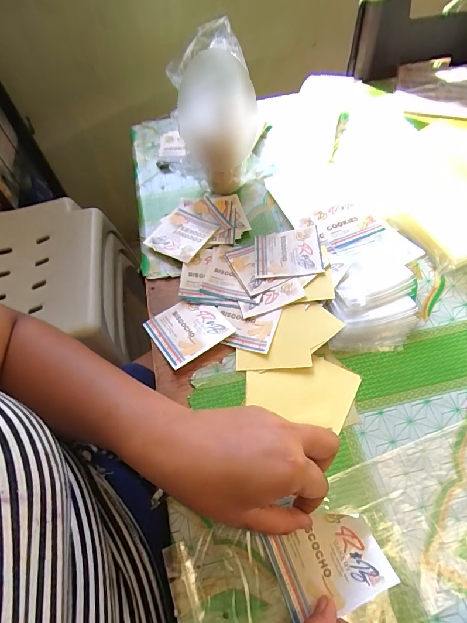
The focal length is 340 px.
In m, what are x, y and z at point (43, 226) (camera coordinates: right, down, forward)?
(-0.341, -0.152, 0.621)

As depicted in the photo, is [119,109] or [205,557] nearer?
[205,557]

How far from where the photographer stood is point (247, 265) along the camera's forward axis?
15.76 inches

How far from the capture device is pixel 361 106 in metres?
0.541

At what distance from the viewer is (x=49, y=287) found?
568 millimetres

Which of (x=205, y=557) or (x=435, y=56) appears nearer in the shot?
(x=205, y=557)

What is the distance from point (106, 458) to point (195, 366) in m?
0.126

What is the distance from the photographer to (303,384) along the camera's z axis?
32.4 centimetres

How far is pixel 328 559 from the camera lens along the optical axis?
246 mm

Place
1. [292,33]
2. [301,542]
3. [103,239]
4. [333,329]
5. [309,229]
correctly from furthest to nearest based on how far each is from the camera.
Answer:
1. [292,33]
2. [103,239]
3. [309,229]
4. [333,329]
5. [301,542]

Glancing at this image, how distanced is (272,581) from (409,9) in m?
0.798

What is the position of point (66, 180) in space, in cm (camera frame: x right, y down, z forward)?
(-57.5, -45.2, 119.7)

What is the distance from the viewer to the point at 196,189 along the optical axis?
47.5 centimetres

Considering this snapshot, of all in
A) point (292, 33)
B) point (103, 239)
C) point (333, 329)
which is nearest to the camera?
point (333, 329)

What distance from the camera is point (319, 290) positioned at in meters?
0.364

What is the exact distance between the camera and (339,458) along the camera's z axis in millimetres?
289

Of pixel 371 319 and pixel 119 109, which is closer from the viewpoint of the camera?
pixel 371 319

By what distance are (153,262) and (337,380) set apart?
0.248 metres

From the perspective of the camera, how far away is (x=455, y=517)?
0.262 metres

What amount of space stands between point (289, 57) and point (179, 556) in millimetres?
1075

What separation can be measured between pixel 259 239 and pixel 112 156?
764 millimetres

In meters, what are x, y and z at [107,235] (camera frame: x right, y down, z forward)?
(-0.231, -0.141, 0.638)

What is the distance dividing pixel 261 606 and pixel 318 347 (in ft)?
0.681
